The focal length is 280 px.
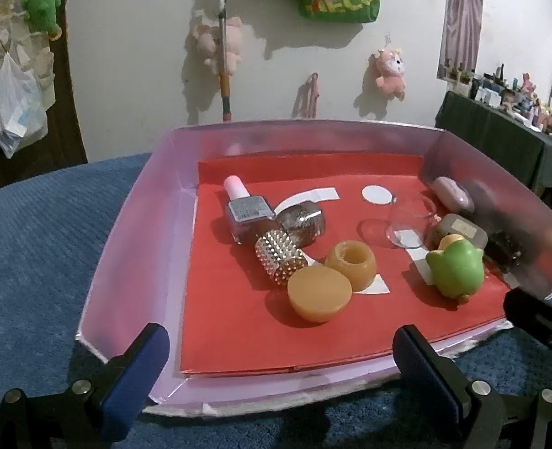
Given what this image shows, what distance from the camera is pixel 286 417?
113mm

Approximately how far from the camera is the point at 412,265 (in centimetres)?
19.9

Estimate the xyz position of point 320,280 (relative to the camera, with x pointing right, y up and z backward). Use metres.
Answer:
(0.026, -0.032, -0.162)

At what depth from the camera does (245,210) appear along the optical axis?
0.710 feet

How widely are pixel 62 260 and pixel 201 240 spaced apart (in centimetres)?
13.1

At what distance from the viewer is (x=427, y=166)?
1.013 feet

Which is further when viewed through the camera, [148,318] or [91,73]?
[91,73]

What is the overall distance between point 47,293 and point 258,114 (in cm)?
115.3

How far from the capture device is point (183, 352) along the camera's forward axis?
13.7 cm

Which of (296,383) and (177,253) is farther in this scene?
(177,253)

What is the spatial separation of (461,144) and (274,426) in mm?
325

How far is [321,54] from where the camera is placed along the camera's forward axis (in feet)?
3.47

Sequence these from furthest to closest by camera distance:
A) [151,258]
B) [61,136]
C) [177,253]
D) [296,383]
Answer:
[61,136], [177,253], [151,258], [296,383]

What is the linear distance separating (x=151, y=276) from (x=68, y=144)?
1.19 meters

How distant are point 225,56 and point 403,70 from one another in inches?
30.17

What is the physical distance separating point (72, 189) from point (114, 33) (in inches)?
39.43

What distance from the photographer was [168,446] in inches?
3.77

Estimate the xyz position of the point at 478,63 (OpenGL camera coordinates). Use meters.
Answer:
(1.147, 0.960, -1.112)

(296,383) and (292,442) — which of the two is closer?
(292,442)

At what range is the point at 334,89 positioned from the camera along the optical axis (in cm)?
116.6

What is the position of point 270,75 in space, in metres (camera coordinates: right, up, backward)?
(-0.025, 0.635, -1.084)

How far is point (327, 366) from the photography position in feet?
0.44

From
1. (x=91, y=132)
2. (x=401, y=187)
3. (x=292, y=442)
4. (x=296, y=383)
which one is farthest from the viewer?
(x=91, y=132)
